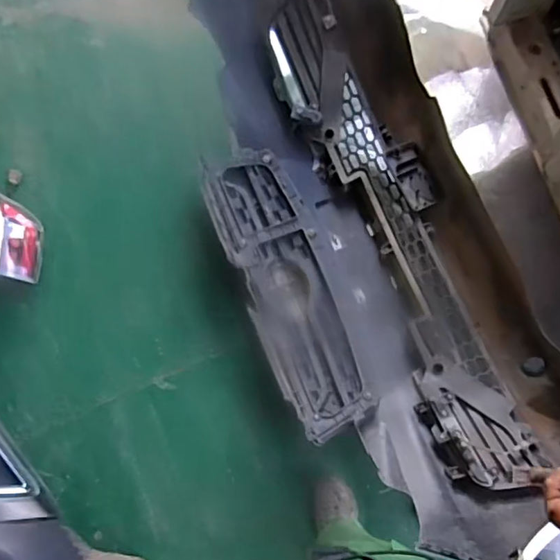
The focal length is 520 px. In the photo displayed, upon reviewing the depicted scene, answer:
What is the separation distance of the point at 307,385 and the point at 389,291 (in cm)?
35.7

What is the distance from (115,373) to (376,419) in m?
0.737

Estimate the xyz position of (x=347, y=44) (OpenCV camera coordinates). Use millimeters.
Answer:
(180, -593, 1483)

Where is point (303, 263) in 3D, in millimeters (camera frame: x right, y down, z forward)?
(65, -27, 1439)

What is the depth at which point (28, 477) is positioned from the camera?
105.3 cm

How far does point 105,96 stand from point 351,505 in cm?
141.1

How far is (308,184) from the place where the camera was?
1546 mm

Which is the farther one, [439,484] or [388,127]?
[388,127]

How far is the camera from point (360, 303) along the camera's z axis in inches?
56.43

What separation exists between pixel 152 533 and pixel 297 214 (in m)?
0.946

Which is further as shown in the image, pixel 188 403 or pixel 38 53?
pixel 38 53

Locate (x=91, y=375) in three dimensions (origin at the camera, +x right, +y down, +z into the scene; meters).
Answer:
(-0.533, 0.284, 1.460)

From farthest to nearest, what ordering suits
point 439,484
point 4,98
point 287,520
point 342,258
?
1. point 4,98
2. point 342,258
3. point 287,520
4. point 439,484

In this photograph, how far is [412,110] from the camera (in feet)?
4.782

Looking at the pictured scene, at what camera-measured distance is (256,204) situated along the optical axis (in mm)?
1483

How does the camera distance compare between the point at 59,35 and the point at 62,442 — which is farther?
the point at 59,35

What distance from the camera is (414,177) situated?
142.7 cm

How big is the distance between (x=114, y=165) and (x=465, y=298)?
1085 mm

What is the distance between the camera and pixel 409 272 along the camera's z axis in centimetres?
139.8

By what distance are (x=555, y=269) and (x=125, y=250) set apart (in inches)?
47.52

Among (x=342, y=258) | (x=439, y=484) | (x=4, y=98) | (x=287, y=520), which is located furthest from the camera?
(x=4, y=98)

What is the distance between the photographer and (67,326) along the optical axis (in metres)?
1.511

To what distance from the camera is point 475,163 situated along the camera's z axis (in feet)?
5.043
